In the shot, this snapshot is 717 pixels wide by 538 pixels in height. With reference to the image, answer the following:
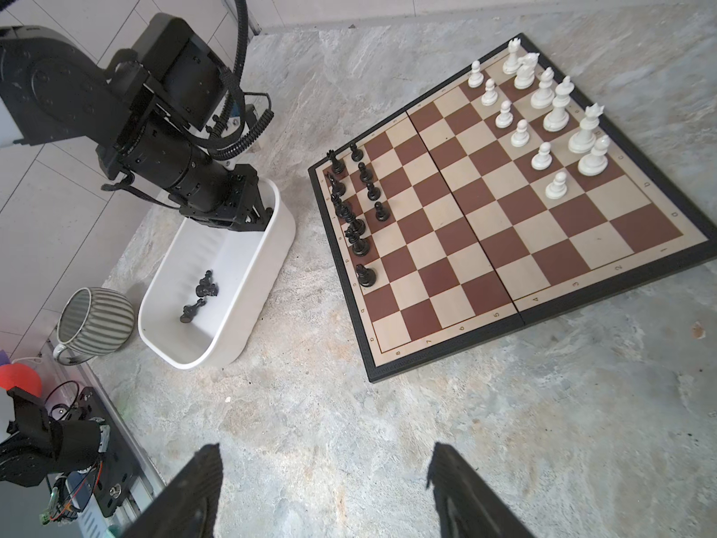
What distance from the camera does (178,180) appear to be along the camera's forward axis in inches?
11.58

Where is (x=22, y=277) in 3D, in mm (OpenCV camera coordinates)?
(-631, 12, 494)

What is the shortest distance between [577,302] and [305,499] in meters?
0.303

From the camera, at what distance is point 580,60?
37.3cm

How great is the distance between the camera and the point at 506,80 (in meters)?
0.375

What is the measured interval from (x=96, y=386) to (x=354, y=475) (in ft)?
1.540

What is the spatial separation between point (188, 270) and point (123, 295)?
0.673 feet

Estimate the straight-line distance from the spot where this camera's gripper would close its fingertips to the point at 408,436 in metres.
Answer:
0.223

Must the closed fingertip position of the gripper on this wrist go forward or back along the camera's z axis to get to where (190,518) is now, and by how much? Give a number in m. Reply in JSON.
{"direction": "back", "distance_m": 0.029}

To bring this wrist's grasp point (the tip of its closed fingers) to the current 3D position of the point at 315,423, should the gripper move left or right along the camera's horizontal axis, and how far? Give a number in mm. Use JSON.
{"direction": "left", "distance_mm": 36}

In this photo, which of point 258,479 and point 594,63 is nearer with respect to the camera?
point 258,479

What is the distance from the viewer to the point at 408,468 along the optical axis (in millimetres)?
274

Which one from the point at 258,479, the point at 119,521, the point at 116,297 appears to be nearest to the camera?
the point at 258,479

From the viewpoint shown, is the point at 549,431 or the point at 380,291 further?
the point at 380,291

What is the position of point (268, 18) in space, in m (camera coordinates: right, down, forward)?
(-0.197, -0.498, 0.660)

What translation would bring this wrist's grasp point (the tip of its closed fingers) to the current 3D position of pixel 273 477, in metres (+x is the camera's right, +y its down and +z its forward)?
(-0.082, 0.157, 0.219)

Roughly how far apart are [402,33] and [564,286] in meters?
0.424

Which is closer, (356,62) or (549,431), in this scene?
(549,431)

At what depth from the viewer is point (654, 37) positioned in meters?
0.355

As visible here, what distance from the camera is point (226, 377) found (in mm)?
375

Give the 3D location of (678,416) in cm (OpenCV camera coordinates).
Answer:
(22.6, 9.9, 23.8)

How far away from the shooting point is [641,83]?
0.340 meters

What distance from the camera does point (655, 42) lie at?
352 millimetres

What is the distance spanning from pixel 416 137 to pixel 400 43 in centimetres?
19.4

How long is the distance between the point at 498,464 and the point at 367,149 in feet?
1.153

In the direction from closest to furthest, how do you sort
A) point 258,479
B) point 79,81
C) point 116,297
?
point 79,81
point 258,479
point 116,297

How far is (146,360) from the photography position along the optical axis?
1.425 ft
